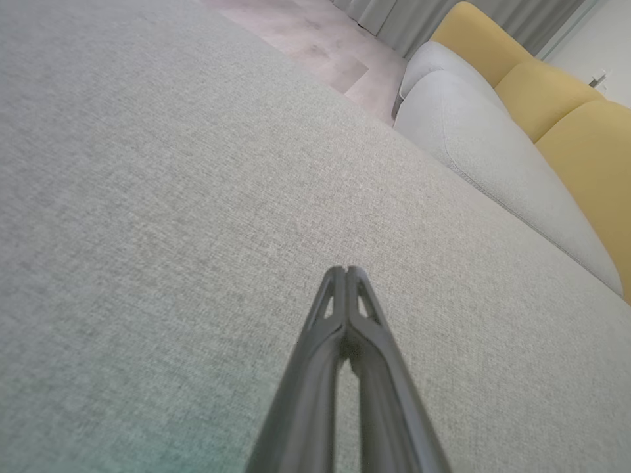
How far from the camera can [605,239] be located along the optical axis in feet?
2.66

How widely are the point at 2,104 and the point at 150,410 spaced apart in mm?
148

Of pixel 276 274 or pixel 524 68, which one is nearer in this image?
pixel 276 274

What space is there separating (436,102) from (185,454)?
1.03 m

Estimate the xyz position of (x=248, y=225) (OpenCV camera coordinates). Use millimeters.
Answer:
(-33, -5, 162)

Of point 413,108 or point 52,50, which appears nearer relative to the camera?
point 52,50

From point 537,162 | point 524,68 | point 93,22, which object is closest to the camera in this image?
point 93,22

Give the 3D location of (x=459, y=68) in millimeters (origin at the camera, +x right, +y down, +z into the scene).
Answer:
(761, -891, 1657)

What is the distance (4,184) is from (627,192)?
124.2cm

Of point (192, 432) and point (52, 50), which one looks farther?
point (52, 50)

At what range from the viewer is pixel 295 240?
0.557 ft

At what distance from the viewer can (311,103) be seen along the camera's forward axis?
0.30 metres

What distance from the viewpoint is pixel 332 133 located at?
0.27 m

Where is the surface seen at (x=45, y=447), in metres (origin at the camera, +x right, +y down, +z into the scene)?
(-0.075, 0.058, 0.088)

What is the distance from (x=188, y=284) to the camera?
131 mm

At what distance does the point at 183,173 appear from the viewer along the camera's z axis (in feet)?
0.54

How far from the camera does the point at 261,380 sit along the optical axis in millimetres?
121

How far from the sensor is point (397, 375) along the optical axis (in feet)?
0.21

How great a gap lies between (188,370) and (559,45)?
3.65 m

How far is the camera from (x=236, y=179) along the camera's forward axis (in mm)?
179

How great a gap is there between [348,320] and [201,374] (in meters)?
0.07

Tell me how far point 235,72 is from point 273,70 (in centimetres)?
5.8

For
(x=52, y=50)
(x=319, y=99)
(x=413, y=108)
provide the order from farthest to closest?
(x=413, y=108) → (x=319, y=99) → (x=52, y=50)
